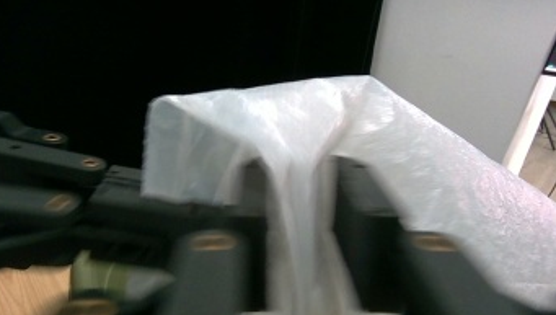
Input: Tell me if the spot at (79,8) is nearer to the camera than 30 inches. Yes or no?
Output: No
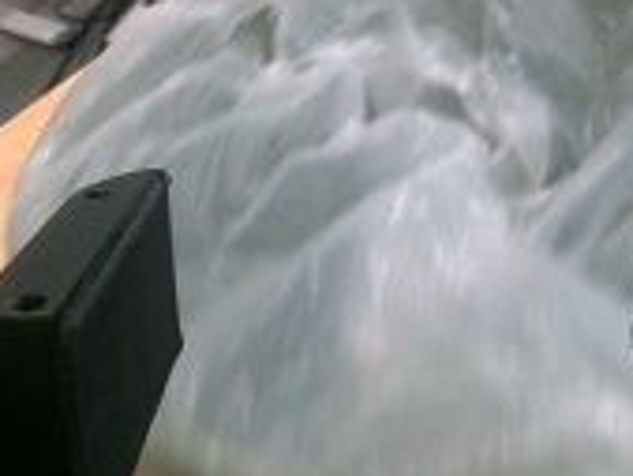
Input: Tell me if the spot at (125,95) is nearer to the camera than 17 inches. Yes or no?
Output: Yes
